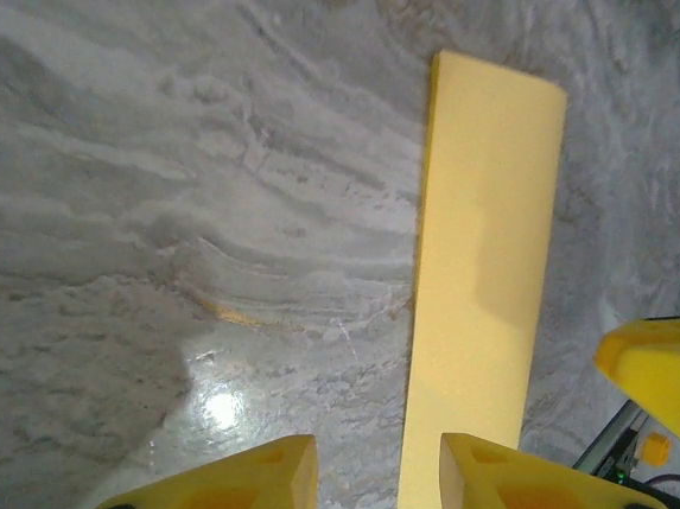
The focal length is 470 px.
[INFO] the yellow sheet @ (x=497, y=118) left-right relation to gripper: right
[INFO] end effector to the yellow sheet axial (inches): 3.9
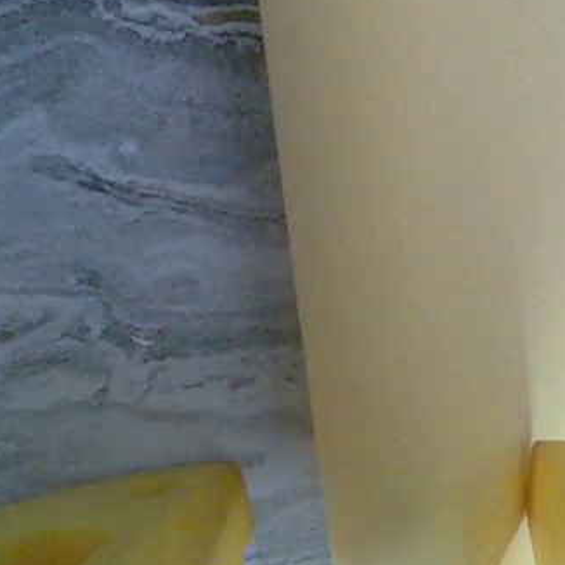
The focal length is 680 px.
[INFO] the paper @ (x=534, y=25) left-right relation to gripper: right
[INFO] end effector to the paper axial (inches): 0.6
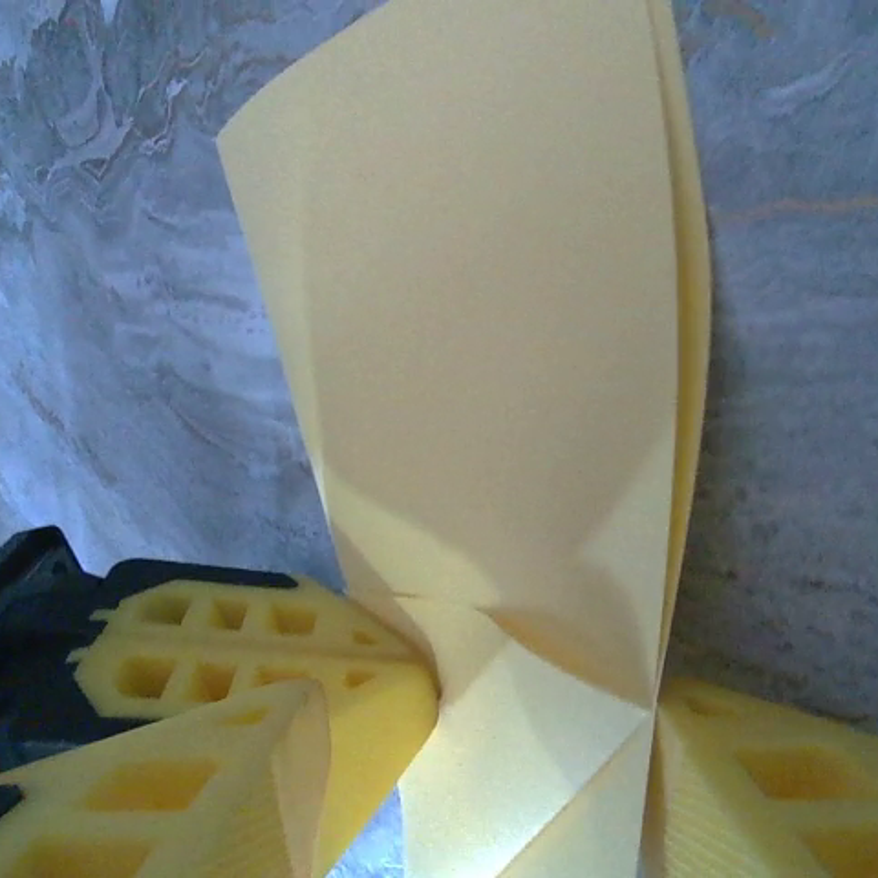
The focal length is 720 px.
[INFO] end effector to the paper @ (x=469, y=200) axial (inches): 1.6
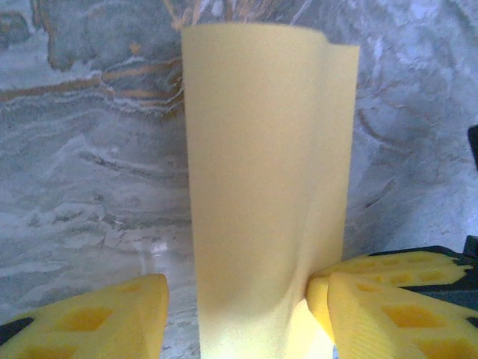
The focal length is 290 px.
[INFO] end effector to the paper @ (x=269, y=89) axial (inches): 0.4
